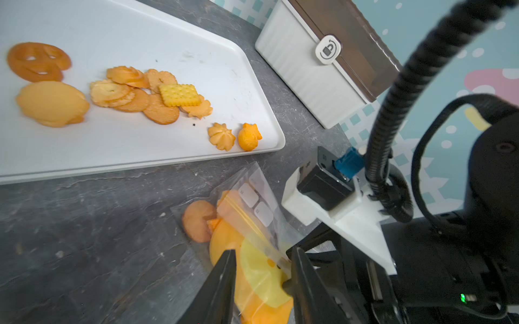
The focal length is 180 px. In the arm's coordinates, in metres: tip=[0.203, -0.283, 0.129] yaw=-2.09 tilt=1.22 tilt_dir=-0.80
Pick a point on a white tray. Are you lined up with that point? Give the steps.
White tray: at (107, 33)
Going straight down, the gripper lands at: (186, 280)
Offset right in the image ≈ -0.170 m
Offset up in the image ≈ 0.249 m
Image right, in the arm's axes = (cos(yaw), sin(yaw)) = (cos(-2.09), sin(-2.09)) = (-0.496, -0.868)
Image up, in the arm's axes = (-sin(yaw), cos(yaw)) = (0.868, -0.496)
Move = offset right · image right + offset up · image up = -0.170 · (-0.496, -0.868) + 0.249 · (0.868, -0.496) = (0.300, 0.024) m
Target = tip + move = (0.203, -0.283) + (0.300, 0.024) = (0.503, -0.259) m
Distance to move = √(0.300² + 0.024²) = 0.301 m
Lined up (within 0.02 m)? 0.301 ≥ 0.02, so no
